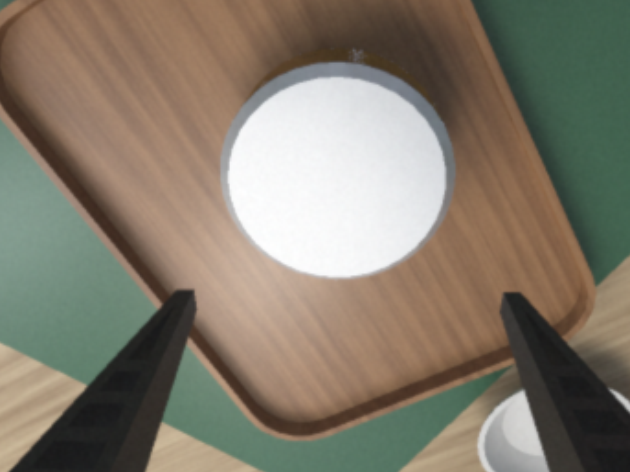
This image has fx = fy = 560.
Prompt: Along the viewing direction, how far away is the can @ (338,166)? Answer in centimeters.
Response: 19.5 cm

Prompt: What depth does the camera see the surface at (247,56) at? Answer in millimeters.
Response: 213 mm

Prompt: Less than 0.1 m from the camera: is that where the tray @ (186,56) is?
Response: no

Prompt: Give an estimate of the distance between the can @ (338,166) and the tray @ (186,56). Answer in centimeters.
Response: 7.6 cm

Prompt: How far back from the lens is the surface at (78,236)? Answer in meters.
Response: 0.260 m

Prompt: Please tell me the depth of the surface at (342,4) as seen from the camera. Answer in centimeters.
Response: 20.1 cm

